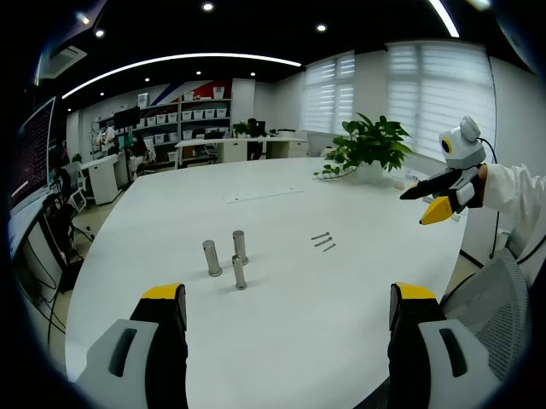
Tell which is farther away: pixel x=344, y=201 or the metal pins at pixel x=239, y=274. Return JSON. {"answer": "pixel x=344, y=201"}
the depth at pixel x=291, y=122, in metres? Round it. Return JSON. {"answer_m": 4.15}
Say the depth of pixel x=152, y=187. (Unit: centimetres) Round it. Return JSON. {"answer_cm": 58}
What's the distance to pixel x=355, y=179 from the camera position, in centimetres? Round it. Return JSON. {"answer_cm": 80}
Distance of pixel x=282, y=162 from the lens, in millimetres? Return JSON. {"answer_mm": 968}
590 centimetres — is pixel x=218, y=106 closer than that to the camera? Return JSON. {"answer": true}
